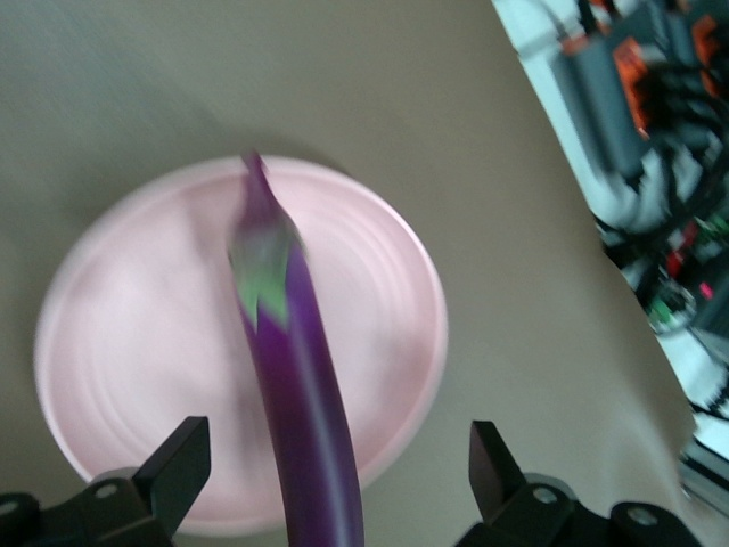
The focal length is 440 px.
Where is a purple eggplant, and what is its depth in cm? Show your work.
Pixel: (277, 299)
Edge pixels: (254, 361), (327, 345)
Size in the image = sqrt((327 - 254)**2 + (361 - 345)**2) = 75 px
Actual size ~ 3.4 cm
Distance = focal length * actual size / size in the image = 440 * 3.4 / 75 = 19.9 cm
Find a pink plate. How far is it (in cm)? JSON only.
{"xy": [142, 348], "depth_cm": 21.4}
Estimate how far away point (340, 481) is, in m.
0.215
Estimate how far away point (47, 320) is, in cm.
17.9
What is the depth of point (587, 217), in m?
0.316
